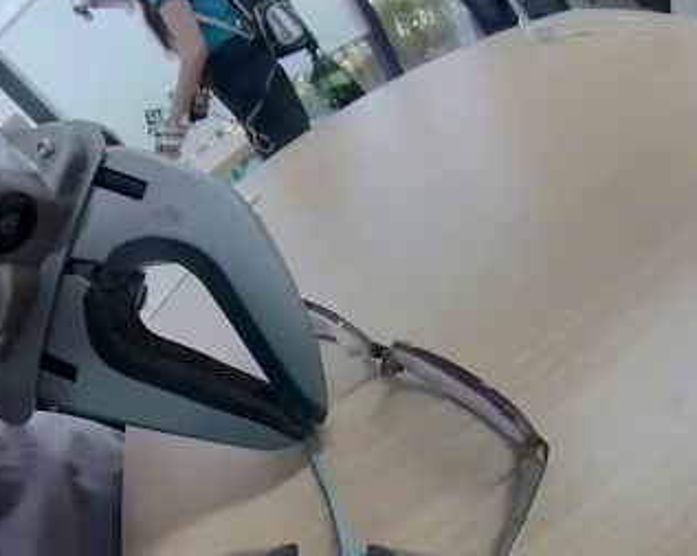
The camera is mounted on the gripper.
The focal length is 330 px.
Point <93, 115> to point <511, 493>, how far?
1: 464.4 centimetres
2: 213.3 centimetres
3: 144.6 centimetres
4: 314.7 centimetres
=> 2
What distance is point <504, 513> from the camera at?
1: 8.5 centimetres
2: 3.3 centimetres
3: 5.3 centimetres
=> 1
Depth estimate for point <148, 97>, please.
1: 326.2 centimetres
2: 680.9 centimetres
3: 74.8 centimetres
4: 156.2 centimetres
=> 4
In terms of distance from the camera, by what margin does point <93, 115> exceed point <478, 497>?
1: 66.4 centimetres
2: 137.2 centimetres
=> 2
Given point <119, 108> and point <511, 493>, return the one farther from the camera.
1: point <511, 493>
2: point <119, 108>
=> 2
